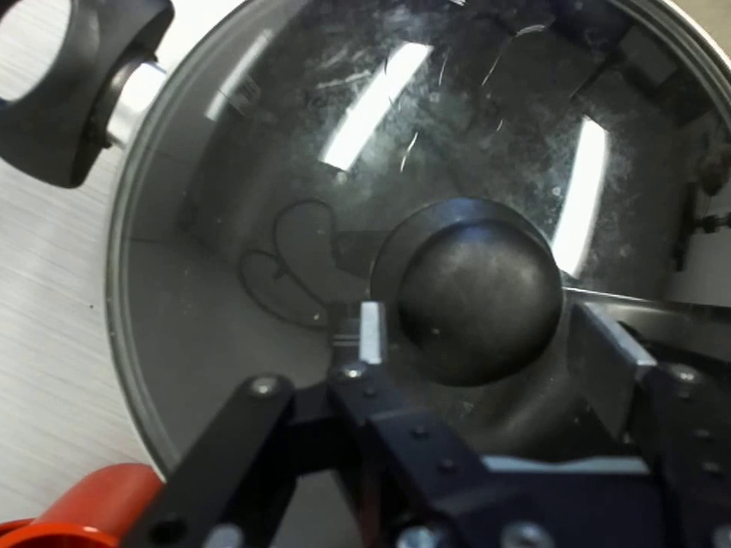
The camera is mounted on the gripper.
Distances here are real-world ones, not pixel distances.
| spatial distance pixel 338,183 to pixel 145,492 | 188 millimetres. |
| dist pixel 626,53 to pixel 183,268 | 176 millimetres. |
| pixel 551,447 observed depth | 213 millimetres. |
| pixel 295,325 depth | 209 millimetres. |
